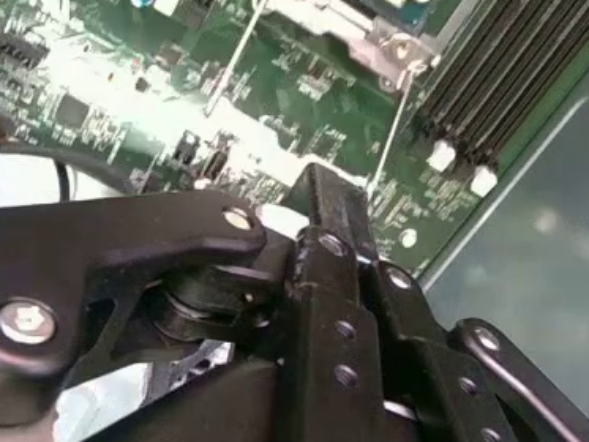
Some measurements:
### How much distance separates the camera from the surface at (558,247) in cm? Round it.
about 22 cm

### Based on this photo, what's the distance between the surface at (237,82) and the surface at (351,37) in cm? Round it.
about 5 cm

### What's the range from the camera to the surface at (509,13) in cm? Round it.
about 23 cm

### How far back from the lens is the surface at (237,82) in cm? Round it.
about 25 cm

### Depth order question: does the surface at (351,37) come after the surface at (447,174) going away from the camera? Reply YES or NO.
NO

### Is the gap between the camera and the surface at (420,188) smaller than 53 cm? Reply YES or NO.
YES

### Report the depth value at the surface at (180,341). In cm, please. Round it.
about 11 cm

